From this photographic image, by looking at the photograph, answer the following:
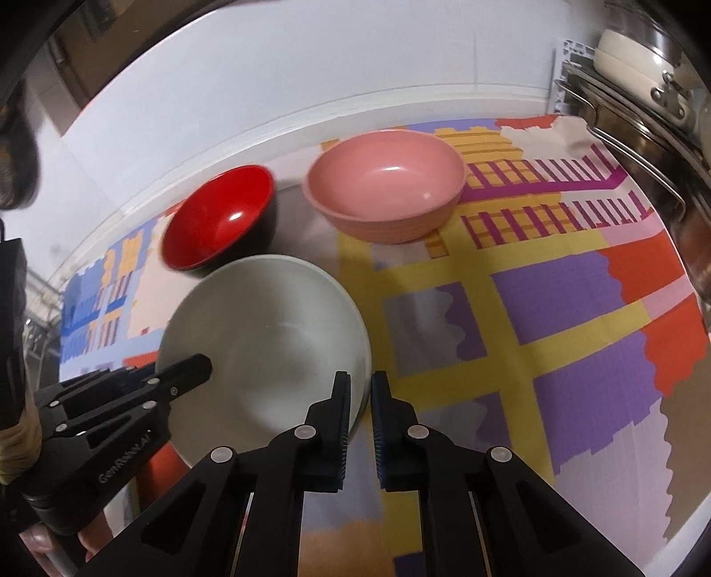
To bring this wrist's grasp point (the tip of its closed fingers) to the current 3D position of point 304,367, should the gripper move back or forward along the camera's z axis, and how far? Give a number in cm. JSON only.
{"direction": "forward", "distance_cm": 3.8}

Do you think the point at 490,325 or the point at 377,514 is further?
the point at 490,325

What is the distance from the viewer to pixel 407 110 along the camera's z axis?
0.286 metres

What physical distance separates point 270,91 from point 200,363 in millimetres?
313

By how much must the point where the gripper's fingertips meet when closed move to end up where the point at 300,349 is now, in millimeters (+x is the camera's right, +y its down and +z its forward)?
(-39, -9, 42)

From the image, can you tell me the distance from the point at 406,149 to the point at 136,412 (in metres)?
0.278

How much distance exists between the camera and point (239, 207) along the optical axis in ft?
0.798

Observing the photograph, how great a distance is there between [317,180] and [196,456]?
8.74 inches

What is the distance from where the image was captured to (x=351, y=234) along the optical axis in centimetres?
20.5

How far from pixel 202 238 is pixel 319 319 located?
0.565ft

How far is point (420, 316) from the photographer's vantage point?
0.192 meters

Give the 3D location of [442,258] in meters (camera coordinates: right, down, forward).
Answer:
(0.066, -0.037, 0.211)

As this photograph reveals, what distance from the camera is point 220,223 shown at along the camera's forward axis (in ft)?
0.808

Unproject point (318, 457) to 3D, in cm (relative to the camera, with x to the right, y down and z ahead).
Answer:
(-1.2, 4.4, 7.0)

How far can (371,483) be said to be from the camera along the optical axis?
0.146 m

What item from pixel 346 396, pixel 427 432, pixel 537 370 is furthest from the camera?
pixel 537 370

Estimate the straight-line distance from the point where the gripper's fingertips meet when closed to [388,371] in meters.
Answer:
0.053

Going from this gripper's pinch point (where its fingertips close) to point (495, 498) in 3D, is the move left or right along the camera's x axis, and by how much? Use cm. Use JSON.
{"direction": "right", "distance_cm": 3.3}

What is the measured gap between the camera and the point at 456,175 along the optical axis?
19.1 cm

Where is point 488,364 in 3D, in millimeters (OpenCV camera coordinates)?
(86, 39, 167)

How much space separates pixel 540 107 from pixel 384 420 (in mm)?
477

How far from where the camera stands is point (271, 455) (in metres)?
0.064

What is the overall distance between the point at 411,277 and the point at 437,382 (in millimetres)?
82

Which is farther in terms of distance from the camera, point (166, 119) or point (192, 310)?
point (166, 119)

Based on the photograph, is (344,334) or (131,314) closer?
(344,334)

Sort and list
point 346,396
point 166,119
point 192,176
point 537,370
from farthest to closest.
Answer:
point 192,176 > point 166,119 > point 537,370 > point 346,396

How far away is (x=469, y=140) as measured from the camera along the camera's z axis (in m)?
0.278
